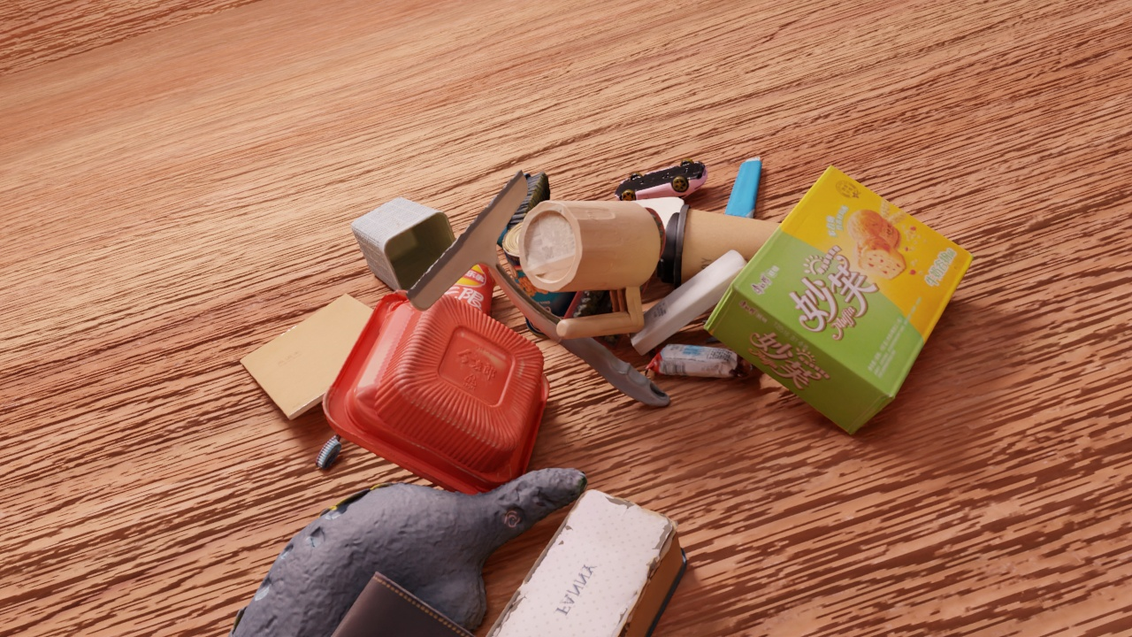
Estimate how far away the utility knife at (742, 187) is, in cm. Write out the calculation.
Edges: (751, 157), (739, 216)
Actual size across the view: about 7.4 cm
Size in the image = sqrt((751 - 739)^2 + (216 - 157)^2) = 60 px
Focal length: about 810 px
Distance from the camera = focal length * actual size / size in the image = 810 * 7.4 / 60 = 99.9 cm
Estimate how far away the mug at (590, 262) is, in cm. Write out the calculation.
Edges: (518, 251), (662, 251)
Actual size across the view: about 12.9 cm
Size in the image = 662 - 518 = 144 px
Distance from the camera = focal length * actual size / size in the image = 810 * 12.9 / 144 = 72.6 cm
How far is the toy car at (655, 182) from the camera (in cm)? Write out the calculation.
Edges: (615, 195), (707, 172)
Actual size across the view: about 12.1 cm
Size in the image = sqrt((707 - 615)^2 + (195 - 172)^2) = 95 px
Distance from the camera = focal length * actual size / size in the image = 810 * 12.1 / 95 = 103.2 cm
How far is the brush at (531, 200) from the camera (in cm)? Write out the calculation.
Edges: (532, 175), (501, 246)
Actual size across the view: about 10.0 cm
Size in the image = sqrt((532 - 501)^2 + (246 - 175)^2) = 77 px
Distance from the camera = focal length * actual size / size in the image = 810 * 10.0 / 77 = 105.2 cm
